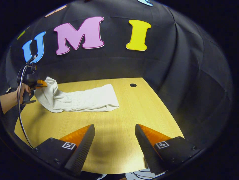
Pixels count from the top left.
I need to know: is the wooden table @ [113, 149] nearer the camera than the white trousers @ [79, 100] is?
yes

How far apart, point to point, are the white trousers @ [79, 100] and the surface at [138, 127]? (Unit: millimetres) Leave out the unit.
414

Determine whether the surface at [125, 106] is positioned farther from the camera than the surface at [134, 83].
no

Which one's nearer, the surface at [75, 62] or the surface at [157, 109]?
surface at [157, 109]

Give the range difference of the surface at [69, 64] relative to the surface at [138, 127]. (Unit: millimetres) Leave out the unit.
369

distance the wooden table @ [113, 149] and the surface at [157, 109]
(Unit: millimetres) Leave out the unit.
330

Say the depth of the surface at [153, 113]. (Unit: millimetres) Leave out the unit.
387

